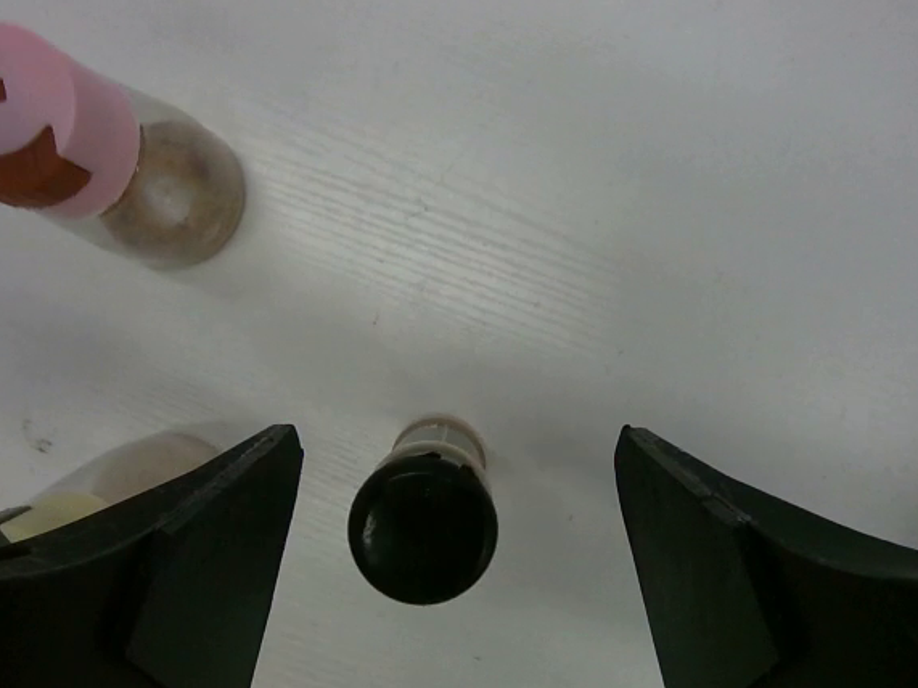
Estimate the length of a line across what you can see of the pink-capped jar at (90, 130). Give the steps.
Physical size ≈ 4.4 cm
Edges: (54, 221), (111, 81)
Size in the image = √((111 - 54)² + (221 - 81)²) = 151 px
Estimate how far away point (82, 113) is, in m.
0.169
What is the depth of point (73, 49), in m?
0.270
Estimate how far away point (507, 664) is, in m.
0.274
